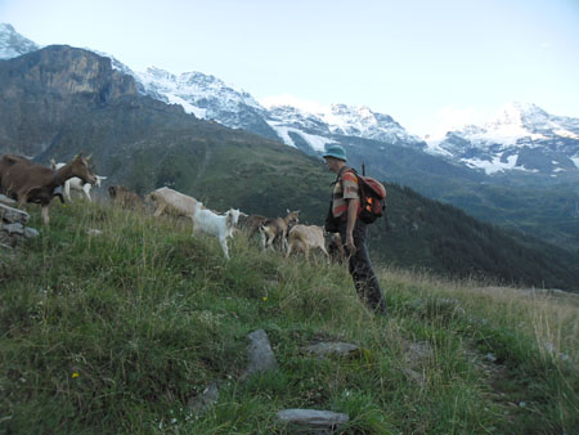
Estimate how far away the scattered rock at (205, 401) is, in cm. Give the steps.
Endpoints: (189, 412), (218, 387)
True size ≈ 20.3 cm
Size in the image = √((218 - 189)² + (412 - 387)²) = 38 px
Focal length ≈ 450 px
Depth = focal length · true size / size in the image = 450 · 20.3 / 38 = 240.4 cm
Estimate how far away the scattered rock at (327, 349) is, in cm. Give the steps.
Endpoints: (303, 349), (359, 349)
True size ≈ 40.1 cm
Size in the image = 359 - 303 = 56 px
Depth = focal length · true size / size in the image = 450 · 40.1 / 56 = 322.2 cm
